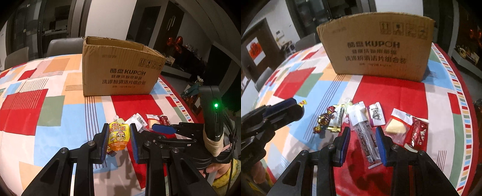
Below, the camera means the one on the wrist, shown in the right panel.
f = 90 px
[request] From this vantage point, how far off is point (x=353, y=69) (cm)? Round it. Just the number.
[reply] 22
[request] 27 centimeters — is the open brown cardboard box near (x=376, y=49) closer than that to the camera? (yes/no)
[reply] yes
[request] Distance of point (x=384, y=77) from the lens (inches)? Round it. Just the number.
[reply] 9
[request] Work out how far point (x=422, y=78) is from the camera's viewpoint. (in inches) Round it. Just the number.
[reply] 8
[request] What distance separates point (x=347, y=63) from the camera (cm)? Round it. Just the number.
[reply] 21
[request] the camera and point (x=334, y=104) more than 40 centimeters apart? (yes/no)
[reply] no
